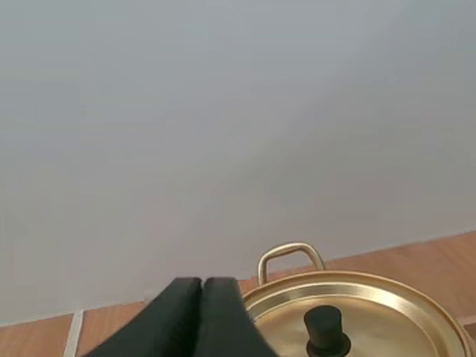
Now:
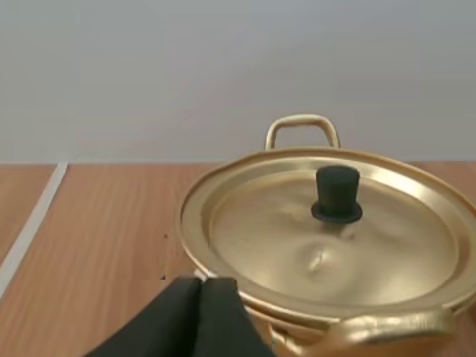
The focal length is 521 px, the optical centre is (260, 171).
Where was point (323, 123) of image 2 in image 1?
[306, 248]
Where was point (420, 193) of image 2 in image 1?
[400, 305]
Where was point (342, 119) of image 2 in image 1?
[325, 223]
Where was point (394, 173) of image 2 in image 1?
[375, 289]
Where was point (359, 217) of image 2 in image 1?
[349, 350]
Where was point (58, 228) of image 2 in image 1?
out of view
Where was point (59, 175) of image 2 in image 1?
[77, 324]
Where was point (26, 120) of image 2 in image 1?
[40, 278]
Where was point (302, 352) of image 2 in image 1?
out of view
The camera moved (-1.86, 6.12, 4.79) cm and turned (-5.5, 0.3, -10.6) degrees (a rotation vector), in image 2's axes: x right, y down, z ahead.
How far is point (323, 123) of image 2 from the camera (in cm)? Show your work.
Match in image 1: (306, 248)
Lens distortion: small
Corrected for the turn = (306, 248) rotated by (5.5, -0.3, 10.6) degrees = (293, 205)
Disparity in y = 205 - 123 = 82 px
Pixels from centre = 205 - 171 = 34 px
Depth = (focal length * move down - pixels from centre * move ahead) / disparity = (521 * 6.12 - 34 * 4.79) / 82 = (3188.52 - 162.86) / 82 = 3025.66 / 82 = 36.9 cm
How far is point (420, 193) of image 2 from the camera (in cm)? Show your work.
Match in image 1: (400, 305)
Lens distortion: small
Corrected for the turn = (400, 305) rotated by (5.5, -0.3, 10.6) degrees = (372, 275)
Disparity in y = 275 - 193 = 82 px
Pixels from centre = 275 - 171 = 104 px
Depth = (focal length * move down - pixels from centre * move ahead) / disparity = (521 * 6.12 - 104 * 4.79) / 82 = (3188.52 - 498.16) / 82 = 2690.36 / 82 = 32.8 cm
